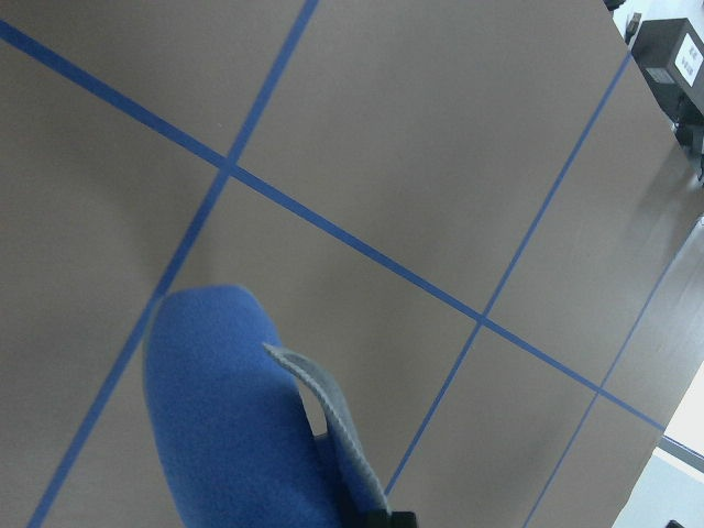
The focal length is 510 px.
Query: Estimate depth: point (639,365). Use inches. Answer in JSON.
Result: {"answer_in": 39}
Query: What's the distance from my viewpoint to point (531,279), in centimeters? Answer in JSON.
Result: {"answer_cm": 70}
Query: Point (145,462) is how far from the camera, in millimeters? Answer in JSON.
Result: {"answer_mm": 459}
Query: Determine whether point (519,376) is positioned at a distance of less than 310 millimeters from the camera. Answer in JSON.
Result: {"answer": false}
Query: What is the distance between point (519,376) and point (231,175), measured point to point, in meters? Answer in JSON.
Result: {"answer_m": 0.54}
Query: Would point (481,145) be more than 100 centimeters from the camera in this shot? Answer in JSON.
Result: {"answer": false}
